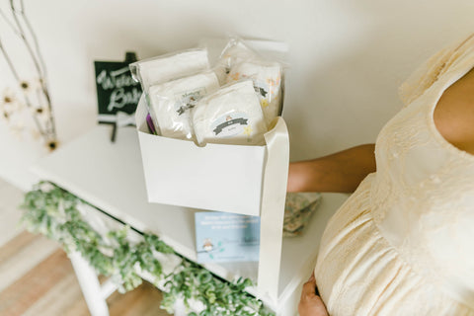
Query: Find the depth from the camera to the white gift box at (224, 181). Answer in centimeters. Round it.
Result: 85 centimeters, roughly.
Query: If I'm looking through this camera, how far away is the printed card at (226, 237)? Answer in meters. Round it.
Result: 0.99 meters, roughly.
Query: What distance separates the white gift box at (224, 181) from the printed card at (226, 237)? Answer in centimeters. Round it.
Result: Straight line: 18 centimeters.
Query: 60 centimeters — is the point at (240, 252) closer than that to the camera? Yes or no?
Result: No.
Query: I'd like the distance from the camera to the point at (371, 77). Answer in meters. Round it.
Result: 0.98 meters or so.
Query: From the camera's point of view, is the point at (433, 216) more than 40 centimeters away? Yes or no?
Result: Yes.
